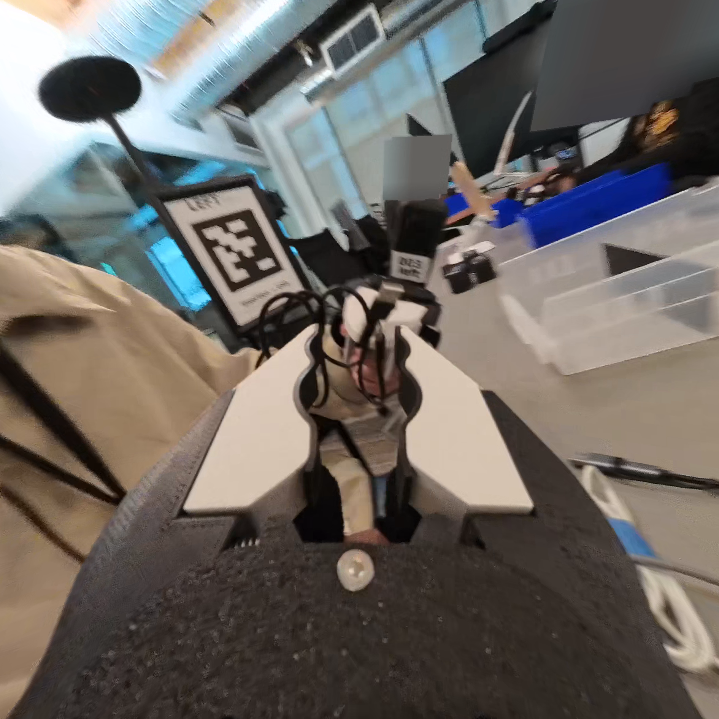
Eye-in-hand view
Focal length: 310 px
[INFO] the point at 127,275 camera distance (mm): 3847
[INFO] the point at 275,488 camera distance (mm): 66
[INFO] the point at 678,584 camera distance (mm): 158
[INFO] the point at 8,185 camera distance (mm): 2551
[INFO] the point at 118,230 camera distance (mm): 3711
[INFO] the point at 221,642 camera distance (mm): 42
